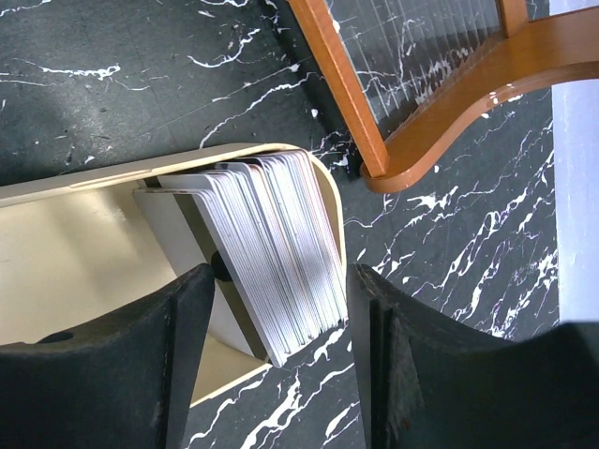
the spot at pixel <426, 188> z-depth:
28.5 centimetres.
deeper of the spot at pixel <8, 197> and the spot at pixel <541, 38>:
The spot at pixel <541, 38>.
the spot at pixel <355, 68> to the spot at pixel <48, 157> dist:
16.7 centimetres.
